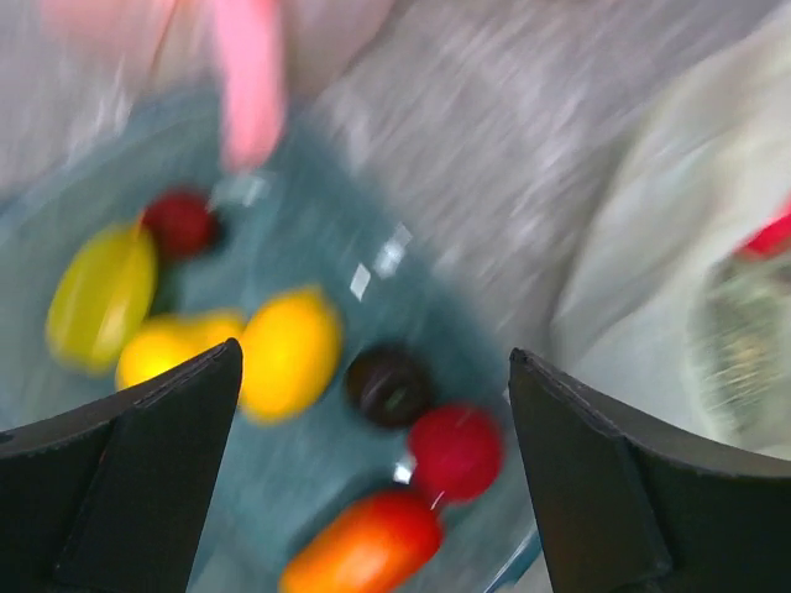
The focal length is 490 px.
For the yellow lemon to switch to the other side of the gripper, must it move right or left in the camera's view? right
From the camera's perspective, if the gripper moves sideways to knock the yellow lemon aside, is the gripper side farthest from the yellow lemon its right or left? right
